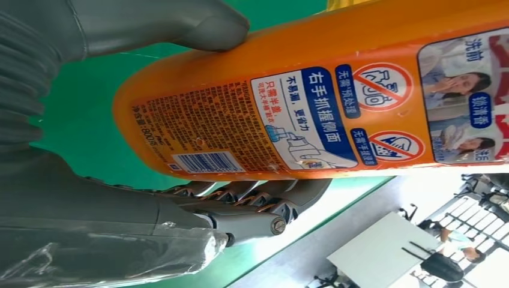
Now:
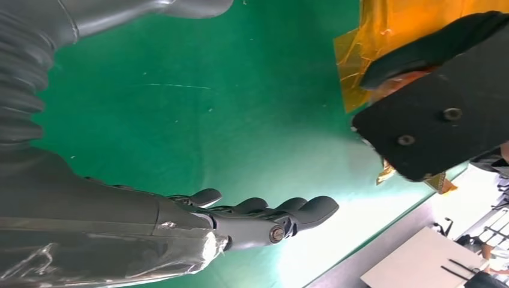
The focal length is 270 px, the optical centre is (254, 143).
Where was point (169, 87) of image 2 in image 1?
[142, 54]
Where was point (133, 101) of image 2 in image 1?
[106, 65]
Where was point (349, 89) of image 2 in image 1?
hidden
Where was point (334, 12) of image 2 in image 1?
out of view
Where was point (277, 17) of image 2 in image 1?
out of view
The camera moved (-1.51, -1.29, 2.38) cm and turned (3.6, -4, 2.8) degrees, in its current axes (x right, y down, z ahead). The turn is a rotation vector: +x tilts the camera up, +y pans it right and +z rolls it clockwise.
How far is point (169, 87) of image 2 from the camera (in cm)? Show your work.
Match in image 1: (142, 54)
Lens distortion: small
Without the rotation = (142, 54) rotated by (-3.6, 4, -2.8) degrees = (162, 79)
Disparity in y = 79 - 87 = -8 px, too small to triangulate
Depth by eye ≈ 23.4 cm
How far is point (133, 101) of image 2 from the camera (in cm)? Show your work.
Match in image 1: (106, 65)
Lens distortion: small
Without the rotation = (106, 65) rotated by (-3.6, 4, -2.8) degrees = (129, 92)
Disparity in y = 92 - 101 = -9 px, too small to triangulate
Depth by eye ≈ 22.6 cm
